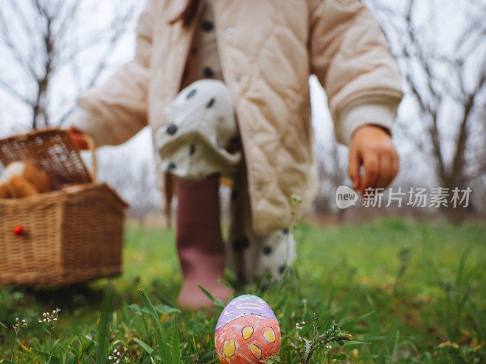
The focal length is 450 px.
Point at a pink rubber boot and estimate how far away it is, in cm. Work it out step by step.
Location: (200, 241)
Edges: (195, 180), (203, 304)
Size in the image = √((203 - 195)² + (304 - 180)²) = 124 px
Actual size ≈ 22.5 cm
Distance = focal length · actual size / size in the image = 450 · 22.5 / 124 = 81.7 cm
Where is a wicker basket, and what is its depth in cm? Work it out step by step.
Location: (53, 218)
Edges: (44, 130), (60, 283)
Size in the image = √((60 - 44)² + (283 - 130)²) = 154 px
Actual size ≈ 28.6 cm
Distance = focal length · actual size / size in the image = 450 · 28.6 / 154 = 83.6 cm
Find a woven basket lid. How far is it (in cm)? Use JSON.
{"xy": [45, 154], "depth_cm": 86.9}
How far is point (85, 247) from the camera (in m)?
0.84
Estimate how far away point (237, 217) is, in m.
0.95
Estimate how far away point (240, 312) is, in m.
0.50
